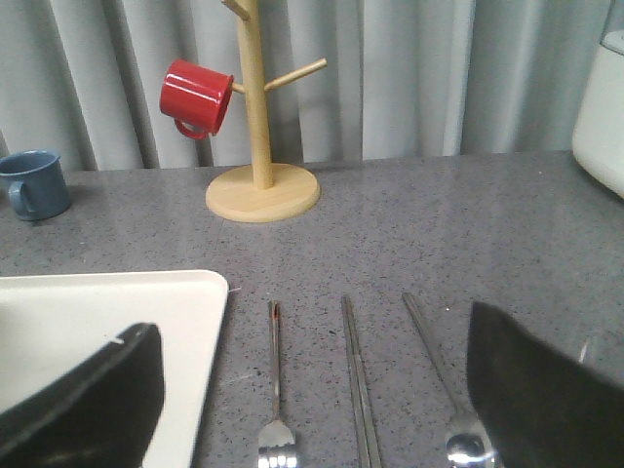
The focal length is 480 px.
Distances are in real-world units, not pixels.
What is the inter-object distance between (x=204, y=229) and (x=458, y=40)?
40.8 cm

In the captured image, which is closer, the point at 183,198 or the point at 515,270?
the point at 515,270

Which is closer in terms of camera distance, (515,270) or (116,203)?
(515,270)

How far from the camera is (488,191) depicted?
2.005ft

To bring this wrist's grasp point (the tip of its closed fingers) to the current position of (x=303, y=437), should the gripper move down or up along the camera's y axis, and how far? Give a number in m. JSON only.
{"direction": "down", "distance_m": 0.114}

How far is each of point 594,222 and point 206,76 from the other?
0.464m

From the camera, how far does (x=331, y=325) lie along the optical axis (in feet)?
1.374

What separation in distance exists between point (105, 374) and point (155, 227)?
505 mm

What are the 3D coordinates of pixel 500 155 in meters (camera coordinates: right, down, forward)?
(0.280, -0.098, 0.706)

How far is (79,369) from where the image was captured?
0.091m

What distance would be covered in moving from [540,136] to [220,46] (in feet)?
1.595

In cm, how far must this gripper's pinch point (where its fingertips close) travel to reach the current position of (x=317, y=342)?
29.3

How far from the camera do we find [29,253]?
534 mm

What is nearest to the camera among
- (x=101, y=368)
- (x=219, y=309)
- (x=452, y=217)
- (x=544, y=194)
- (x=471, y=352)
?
(x=101, y=368)

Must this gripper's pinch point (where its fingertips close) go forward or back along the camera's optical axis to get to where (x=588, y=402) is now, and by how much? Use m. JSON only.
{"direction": "back", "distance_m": 0.041}

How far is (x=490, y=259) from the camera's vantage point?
1.601 feet

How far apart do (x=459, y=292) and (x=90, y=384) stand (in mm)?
406

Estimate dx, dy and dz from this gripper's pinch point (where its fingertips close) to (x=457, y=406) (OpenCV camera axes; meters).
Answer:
(0.102, 0.098, 0.226)

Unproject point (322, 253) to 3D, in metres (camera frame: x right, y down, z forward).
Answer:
(0.014, 0.033, 0.510)

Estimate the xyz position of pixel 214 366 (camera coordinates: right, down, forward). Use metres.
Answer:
(-0.075, 0.114, 0.385)

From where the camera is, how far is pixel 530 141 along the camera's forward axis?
72.9 centimetres

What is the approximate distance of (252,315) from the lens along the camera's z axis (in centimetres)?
43.3

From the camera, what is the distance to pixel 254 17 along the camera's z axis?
1.688 feet

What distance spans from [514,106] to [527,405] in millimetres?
677

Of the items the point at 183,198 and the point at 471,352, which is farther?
the point at 183,198

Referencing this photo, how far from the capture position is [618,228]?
1.726 ft

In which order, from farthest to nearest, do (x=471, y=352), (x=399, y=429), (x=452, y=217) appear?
1. (x=452, y=217)
2. (x=399, y=429)
3. (x=471, y=352)
